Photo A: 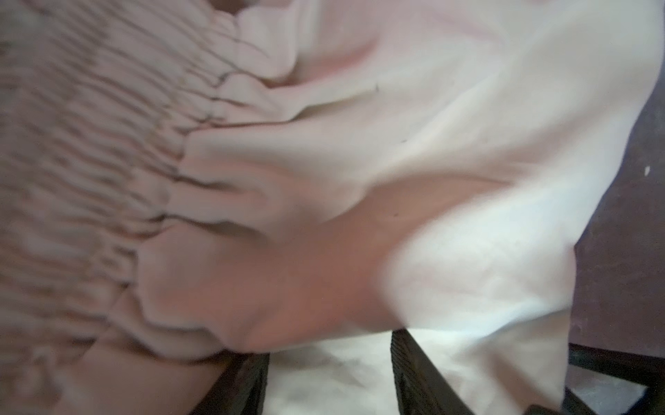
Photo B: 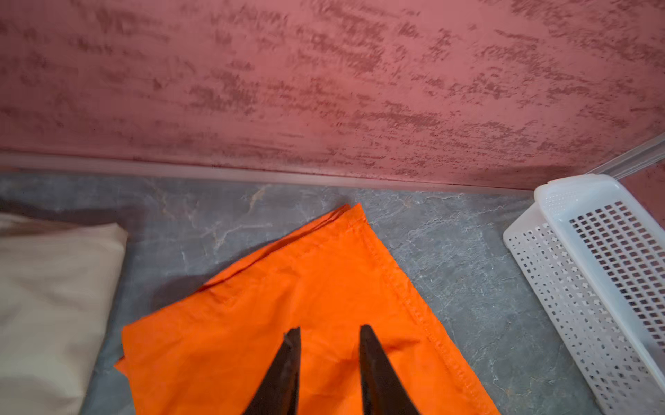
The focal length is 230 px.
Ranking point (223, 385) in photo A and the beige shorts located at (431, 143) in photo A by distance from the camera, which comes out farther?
the beige shorts located at (431, 143) in photo A
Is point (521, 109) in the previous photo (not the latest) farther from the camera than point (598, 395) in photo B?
no
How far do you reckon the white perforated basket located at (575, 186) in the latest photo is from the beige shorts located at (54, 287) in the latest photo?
roughly 69.5cm
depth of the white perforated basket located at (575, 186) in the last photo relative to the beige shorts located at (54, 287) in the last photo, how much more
roughly 19.9cm
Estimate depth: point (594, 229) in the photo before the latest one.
roughly 16.3cm
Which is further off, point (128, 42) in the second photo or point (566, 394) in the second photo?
point (566, 394) in the second photo
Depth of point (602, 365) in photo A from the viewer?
roughly 12.6cm
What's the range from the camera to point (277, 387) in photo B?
roughly 6.5cm
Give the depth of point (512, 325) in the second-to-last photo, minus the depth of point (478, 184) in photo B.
-36.0cm
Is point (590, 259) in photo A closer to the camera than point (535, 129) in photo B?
yes
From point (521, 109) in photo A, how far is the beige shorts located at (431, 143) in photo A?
roughly 5.1cm
